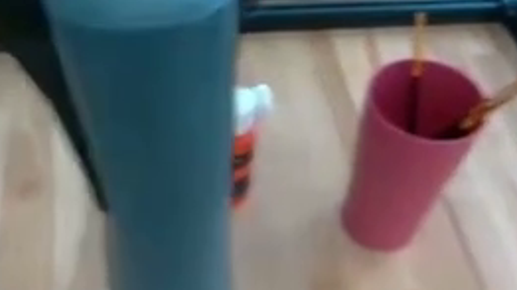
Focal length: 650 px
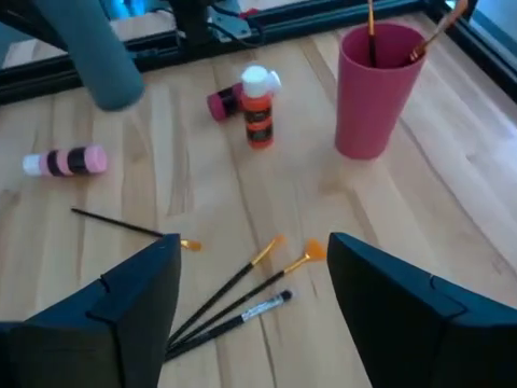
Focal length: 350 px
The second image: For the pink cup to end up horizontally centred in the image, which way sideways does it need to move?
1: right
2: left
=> 2
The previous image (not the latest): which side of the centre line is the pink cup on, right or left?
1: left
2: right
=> 2
